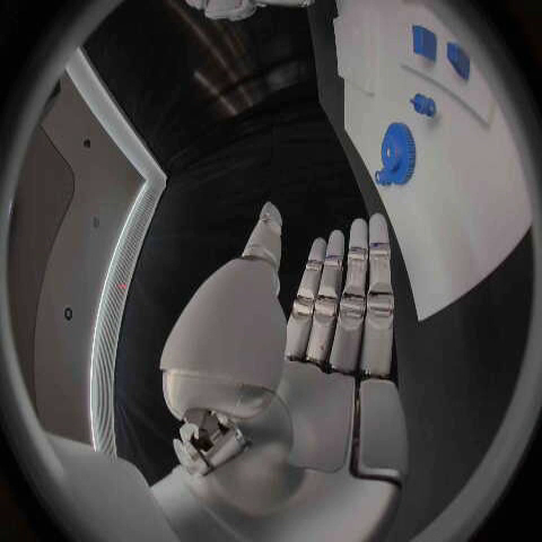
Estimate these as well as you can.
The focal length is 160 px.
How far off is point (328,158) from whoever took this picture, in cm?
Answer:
83.4 cm
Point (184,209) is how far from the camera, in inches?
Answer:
45.7 in
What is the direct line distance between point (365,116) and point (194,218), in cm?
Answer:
116.0 cm
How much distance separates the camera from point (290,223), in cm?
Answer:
76.8 cm
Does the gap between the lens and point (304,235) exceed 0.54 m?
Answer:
Yes
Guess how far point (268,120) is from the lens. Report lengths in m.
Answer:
1.098 m
